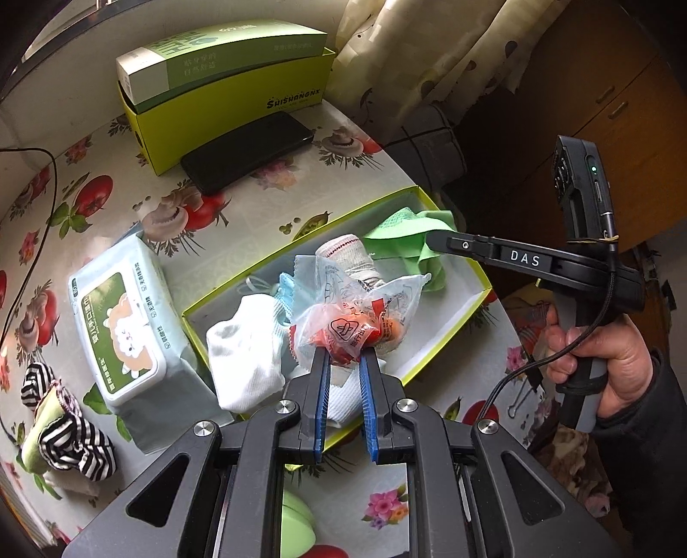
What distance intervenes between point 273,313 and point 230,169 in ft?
0.611

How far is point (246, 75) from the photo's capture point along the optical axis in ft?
0.688

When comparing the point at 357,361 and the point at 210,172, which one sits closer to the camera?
the point at 357,361

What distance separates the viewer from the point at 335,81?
13.04 inches

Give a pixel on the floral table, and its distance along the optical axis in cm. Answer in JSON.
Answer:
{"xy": [142, 193], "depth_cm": 23.0}

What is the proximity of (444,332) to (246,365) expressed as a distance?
20.2 centimetres

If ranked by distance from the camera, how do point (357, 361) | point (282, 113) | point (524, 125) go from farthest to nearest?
point (524, 125), point (282, 113), point (357, 361)

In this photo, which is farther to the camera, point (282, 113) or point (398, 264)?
point (282, 113)

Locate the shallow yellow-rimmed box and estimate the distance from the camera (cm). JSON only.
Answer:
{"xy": [444, 337], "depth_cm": 24.7}

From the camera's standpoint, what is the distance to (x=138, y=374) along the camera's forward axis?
0.130m

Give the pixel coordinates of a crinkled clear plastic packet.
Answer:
(357,318)

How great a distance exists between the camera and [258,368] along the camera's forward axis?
0.158m

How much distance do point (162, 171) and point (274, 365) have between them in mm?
270

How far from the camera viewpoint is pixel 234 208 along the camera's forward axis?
255 mm

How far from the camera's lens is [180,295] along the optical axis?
8.45 inches

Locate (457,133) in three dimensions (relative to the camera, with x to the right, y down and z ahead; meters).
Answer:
(0.389, -0.518, 0.714)

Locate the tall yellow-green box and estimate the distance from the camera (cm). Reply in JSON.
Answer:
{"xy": [228, 90], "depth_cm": 21.4}

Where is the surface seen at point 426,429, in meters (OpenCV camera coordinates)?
(0.025, 0.042, 0.067)

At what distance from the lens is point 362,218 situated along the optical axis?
0.265 m

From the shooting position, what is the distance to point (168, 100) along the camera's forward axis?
16.8 cm

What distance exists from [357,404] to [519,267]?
143mm
